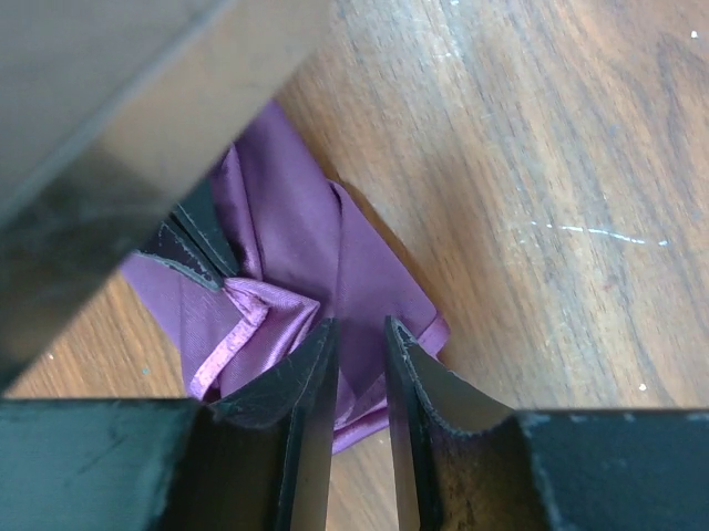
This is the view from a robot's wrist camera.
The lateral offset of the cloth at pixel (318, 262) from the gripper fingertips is 1.6 cm left.
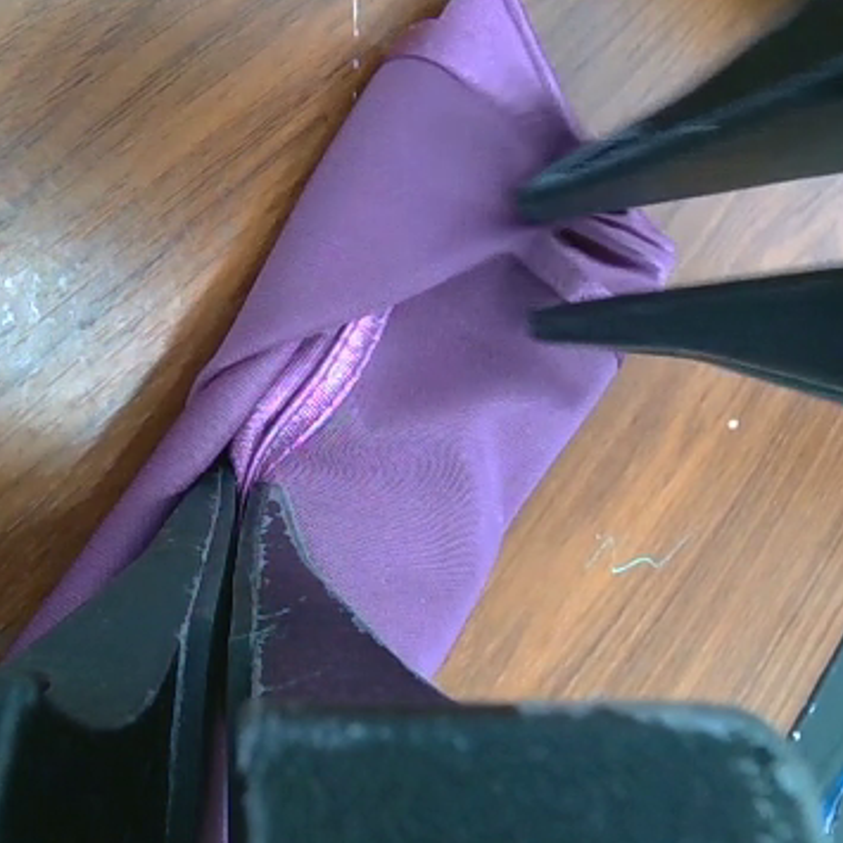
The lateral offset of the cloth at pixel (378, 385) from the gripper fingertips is 2.3 cm right.
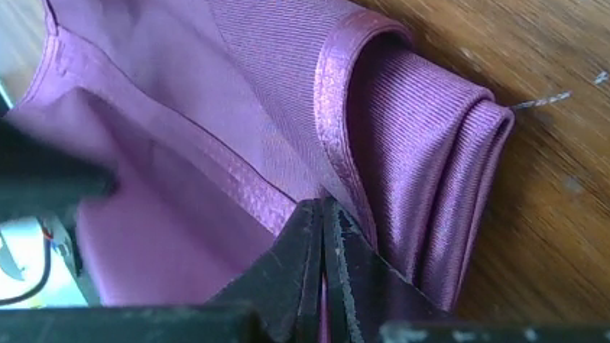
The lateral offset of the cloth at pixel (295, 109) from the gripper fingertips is 0.6 cm left.
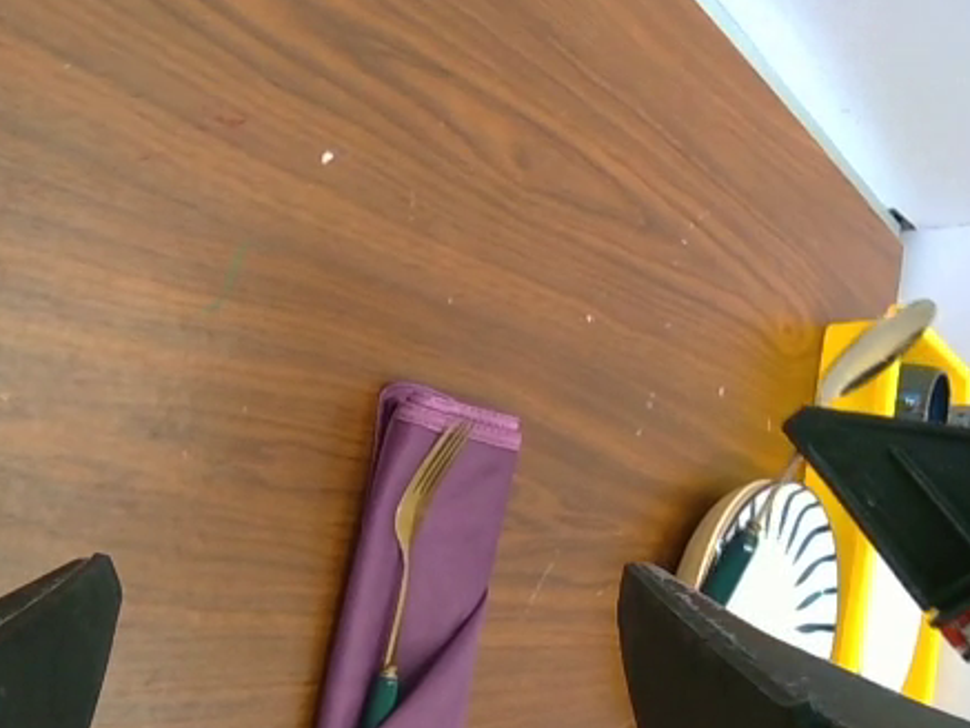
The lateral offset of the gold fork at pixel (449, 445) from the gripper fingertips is 2.5 cm right.
